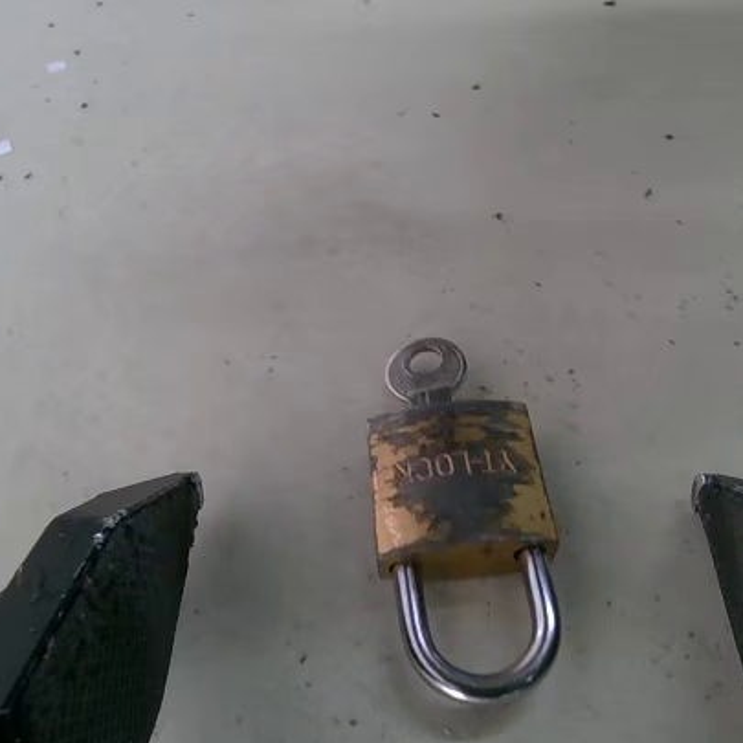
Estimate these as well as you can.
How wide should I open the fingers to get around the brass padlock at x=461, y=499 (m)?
0.02 m
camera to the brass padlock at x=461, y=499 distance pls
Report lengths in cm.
9 cm
